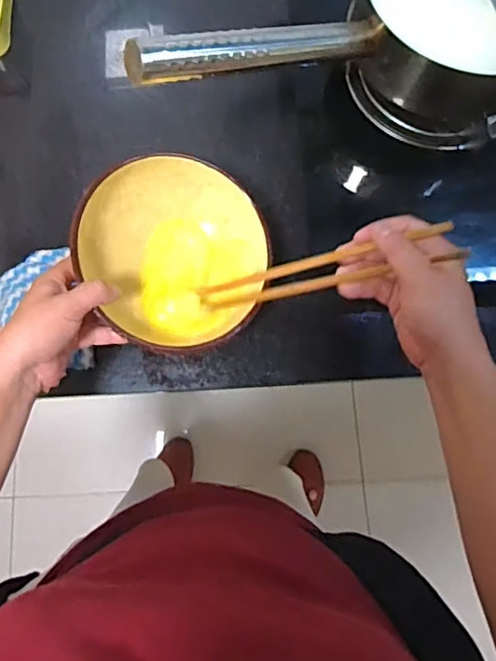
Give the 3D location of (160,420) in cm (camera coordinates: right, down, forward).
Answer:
(-19.1, 18.4, 127.0)

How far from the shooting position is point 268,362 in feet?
2.02

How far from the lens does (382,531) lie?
1289mm

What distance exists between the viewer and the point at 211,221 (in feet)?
1.80

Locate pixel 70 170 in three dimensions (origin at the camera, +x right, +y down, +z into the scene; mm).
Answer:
(-203, -182, 618)

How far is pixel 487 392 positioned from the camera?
414 mm

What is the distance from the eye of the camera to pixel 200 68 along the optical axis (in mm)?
369

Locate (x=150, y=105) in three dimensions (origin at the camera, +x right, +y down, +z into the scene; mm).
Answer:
(-112, -258, 619)

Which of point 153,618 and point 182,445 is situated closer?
point 153,618

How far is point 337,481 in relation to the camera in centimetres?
131.4

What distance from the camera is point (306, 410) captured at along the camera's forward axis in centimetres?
131.1

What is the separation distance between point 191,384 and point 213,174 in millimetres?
218

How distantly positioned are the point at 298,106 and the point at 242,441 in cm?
82.8

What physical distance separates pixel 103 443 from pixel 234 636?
3.336ft

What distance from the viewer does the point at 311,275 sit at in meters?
0.48

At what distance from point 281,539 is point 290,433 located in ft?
2.96

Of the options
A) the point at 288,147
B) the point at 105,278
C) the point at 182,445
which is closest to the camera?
the point at 105,278

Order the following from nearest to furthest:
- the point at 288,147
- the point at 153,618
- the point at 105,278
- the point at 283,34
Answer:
the point at 153,618 → the point at 283,34 → the point at 105,278 → the point at 288,147

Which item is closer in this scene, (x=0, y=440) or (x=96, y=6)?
(x=0, y=440)

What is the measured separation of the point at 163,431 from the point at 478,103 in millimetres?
955

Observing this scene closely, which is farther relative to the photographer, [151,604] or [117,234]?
[117,234]

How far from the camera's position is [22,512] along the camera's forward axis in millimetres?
1242

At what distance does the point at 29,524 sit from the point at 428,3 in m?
1.20
